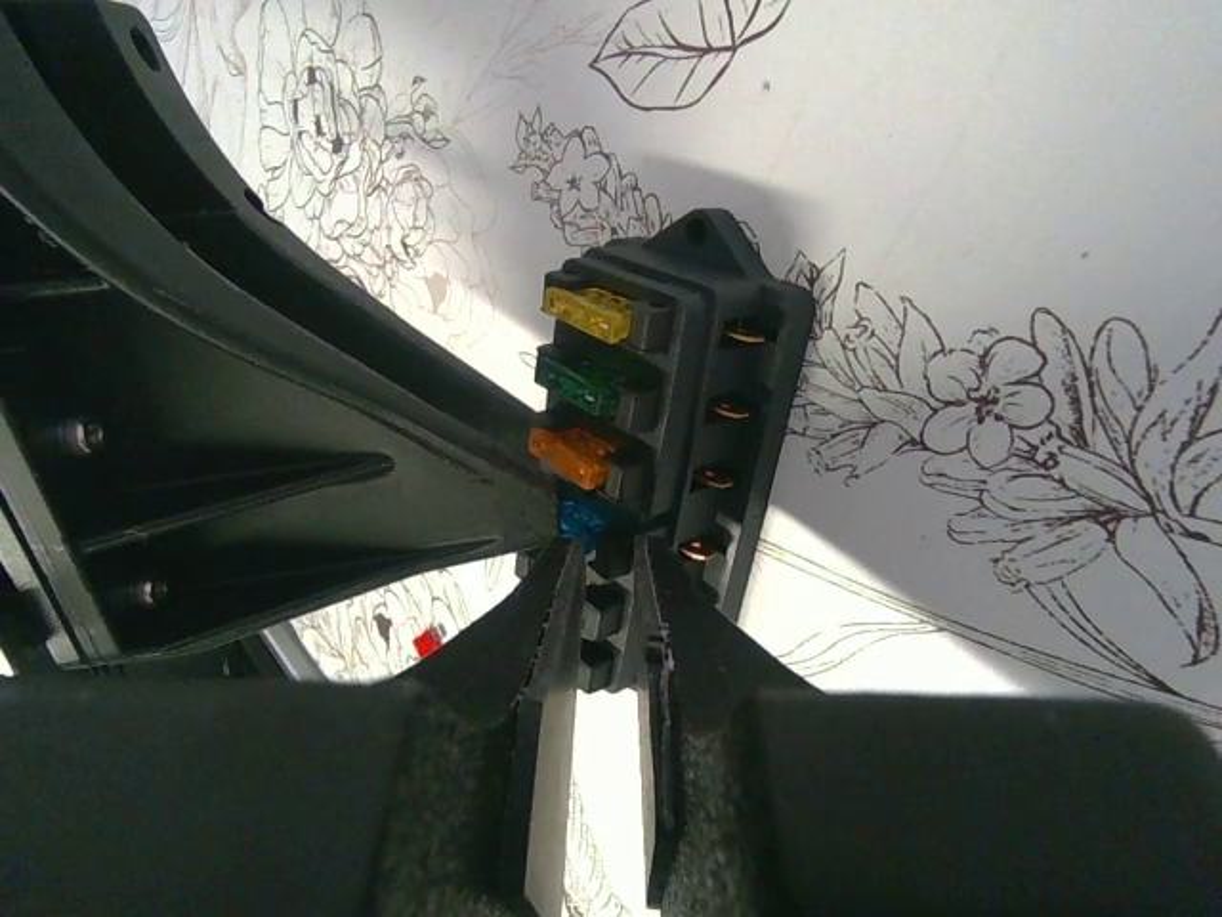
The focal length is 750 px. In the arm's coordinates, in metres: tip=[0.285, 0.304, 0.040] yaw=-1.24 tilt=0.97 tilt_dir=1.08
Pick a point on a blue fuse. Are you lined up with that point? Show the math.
Blue fuse: at (583, 520)
Spot straight below the gripper: (605, 548)
Offset right in the picture ≈ -0.004 m
Offset up in the picture ≈ 0.006 m
Picture right, in the arm's axes = (cos(yaw), sin(yaw)) = (cos(-1.24), sin(-1.24)) = (0.325, -0.946)
Picture up, in the arm's axes = (-sin(yaw), cos(yaw)) = (0.946, 0.325)
Move = offset right × picture right + offset up × picture up = -0.004 × (0.325, -0.946) + 0.006 × (0.946, 0.325) = (0.004, 0.006) m
Goal = tip + move = (0.285, 0.304) + (0.004, 0.006) = (0.289, 0.310) m
Length of the move = √(0.004² + 0.006²) = 0.007 m
Lined up (within 0.02 m)? 0.007 < 0.02, so yes
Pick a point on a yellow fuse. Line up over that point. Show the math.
Yellow fuse: at (600, 314)
Spot straight below the gripper: (605, 548)
Offset right in the picture ≈ 0.004 m
Offset up in the picture ≈ 0.047 m
Picture right, in the arm's axes = (cos(yaw), sin(yaw)) = (cos(-1.24), sin(-1.24)) = (0.325, -0.946)
Picture up, in the arm's axes = (-sin(yaw), cos(yaw)) = (0.946, 0.325)
Move = offset right × picture right + offset up × picture up = 0.004 × (0.325, -0.946) + 0.047 × (0.946, 0.325) = (0.046, 0.011) m
Goal = tip + move = (0.285, 0.304) + (0.046, 0.011) = (0.331, 0.315) m
Length of the move = √(0.046² + 0.011²) = 0.047 m
Lined up to begin with (within 0.02 m)? 0.047 ≥ 0.02, so no
